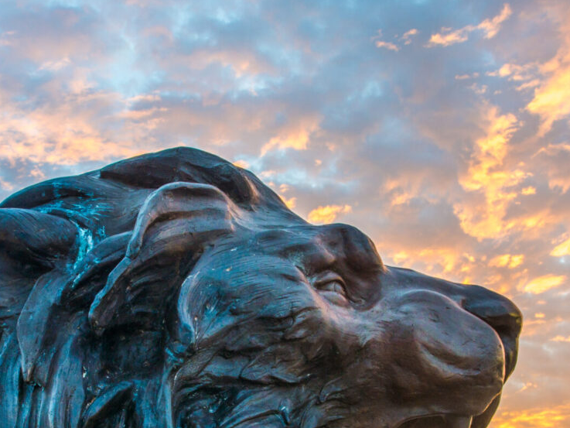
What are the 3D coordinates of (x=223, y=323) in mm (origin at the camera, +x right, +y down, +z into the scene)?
(-171, 305, 2544)

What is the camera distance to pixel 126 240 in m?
2.76

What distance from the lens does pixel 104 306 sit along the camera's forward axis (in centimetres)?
257

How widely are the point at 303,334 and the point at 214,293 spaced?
0.28 m

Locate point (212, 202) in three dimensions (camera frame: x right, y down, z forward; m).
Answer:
(-0.22, -0.04, 2.82)

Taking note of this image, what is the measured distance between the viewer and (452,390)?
2777 millimetres

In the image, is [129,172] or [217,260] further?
[129,172]

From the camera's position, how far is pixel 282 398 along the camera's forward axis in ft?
8.54

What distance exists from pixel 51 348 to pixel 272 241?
73 centimetres

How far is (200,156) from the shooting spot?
10.8ft

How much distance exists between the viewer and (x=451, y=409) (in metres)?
2.81

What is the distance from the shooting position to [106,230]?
3.00 metres

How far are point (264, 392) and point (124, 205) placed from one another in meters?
0.92

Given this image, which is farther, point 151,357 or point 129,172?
point 129,172

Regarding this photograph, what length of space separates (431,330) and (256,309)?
551mm

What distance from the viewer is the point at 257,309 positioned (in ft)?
8.43

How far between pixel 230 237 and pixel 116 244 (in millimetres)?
347

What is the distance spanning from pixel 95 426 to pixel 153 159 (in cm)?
112

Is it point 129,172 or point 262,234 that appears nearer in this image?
point 262,234

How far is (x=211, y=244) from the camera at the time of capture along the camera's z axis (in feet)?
9.01

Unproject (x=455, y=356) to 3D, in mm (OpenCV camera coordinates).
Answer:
(503, 423, 2751)
